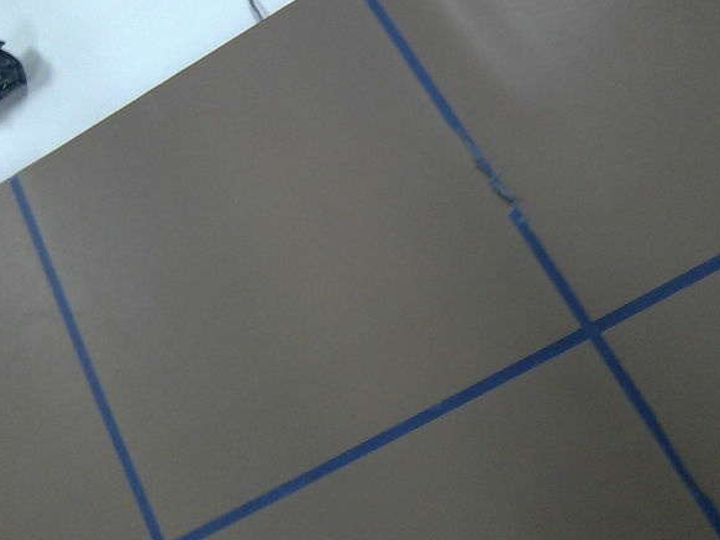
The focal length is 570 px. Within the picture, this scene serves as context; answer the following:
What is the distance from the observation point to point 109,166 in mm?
555

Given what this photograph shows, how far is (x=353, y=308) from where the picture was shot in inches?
19.07

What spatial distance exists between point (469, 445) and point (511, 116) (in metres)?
0.273

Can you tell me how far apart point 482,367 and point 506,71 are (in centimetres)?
25.4

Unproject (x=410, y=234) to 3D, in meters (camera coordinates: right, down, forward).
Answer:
(0.043, -0.030, 0.486)

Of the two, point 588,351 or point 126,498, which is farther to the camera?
point 126,498

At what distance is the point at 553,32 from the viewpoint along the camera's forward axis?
0.492 m

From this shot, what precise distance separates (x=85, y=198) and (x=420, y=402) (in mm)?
371

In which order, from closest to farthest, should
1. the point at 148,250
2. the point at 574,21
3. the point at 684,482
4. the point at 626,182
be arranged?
the point at 684,482 < the point at 626,182 < the point at 574,21 < the point at 148,250

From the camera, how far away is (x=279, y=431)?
0.480m

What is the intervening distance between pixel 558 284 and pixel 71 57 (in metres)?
0.535

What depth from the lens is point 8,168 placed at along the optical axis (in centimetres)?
59.1

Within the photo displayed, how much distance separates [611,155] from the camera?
46.5 centimetres

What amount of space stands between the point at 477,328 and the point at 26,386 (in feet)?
1.362

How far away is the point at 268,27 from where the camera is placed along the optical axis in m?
0.549

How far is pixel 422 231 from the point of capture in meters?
0.484

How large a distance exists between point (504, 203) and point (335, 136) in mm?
161

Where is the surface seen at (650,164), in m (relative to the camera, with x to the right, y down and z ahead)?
(0.231, -0.084, 0.458)

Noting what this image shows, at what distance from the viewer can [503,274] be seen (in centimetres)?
46.6

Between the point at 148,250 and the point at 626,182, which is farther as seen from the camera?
the point at 148,250

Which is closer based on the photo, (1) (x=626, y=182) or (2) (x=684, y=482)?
(2) (x=684, y=482)

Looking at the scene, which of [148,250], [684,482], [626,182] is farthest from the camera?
[148,250]

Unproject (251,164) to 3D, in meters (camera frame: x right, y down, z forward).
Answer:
(-0.099, -0.096, 0.526)
